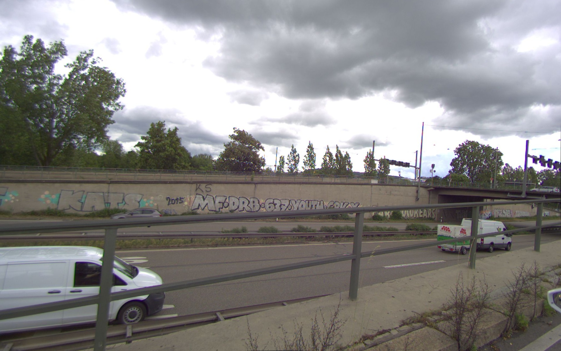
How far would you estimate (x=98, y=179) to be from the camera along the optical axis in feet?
92.6

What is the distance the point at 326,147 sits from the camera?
194 ft

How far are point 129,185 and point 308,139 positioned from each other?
3506 centimetres

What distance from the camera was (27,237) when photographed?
573 inches

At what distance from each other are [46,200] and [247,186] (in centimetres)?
2003

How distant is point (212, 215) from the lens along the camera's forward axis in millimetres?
33102

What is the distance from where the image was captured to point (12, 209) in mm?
25090

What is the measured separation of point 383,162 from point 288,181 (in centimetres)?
3588

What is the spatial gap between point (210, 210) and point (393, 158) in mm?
59952

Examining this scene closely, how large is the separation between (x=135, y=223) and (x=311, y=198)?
23.9 metres

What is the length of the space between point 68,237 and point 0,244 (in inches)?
108

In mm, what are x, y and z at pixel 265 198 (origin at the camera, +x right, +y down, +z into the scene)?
(-2317, 2604, 37948)

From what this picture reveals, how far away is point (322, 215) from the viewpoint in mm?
42411

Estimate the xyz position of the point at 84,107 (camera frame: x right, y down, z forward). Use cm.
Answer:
(-2551, -866, 3704)

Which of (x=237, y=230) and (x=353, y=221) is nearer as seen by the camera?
(x=237, y=230)

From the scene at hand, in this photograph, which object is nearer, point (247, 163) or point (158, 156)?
point (158, 156)

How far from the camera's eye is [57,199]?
87.7 ft

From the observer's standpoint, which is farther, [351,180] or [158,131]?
[351,180]

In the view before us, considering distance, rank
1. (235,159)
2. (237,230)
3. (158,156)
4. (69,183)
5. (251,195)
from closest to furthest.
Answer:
(237,230)
(69,183)
(251,195)
(158,156)
(235,159)

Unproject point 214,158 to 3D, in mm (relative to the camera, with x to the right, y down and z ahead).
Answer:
(-11176, -2962, 47449)

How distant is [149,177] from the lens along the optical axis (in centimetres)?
3690

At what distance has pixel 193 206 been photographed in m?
33.0

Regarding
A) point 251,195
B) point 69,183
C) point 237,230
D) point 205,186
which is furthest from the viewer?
point 251,195
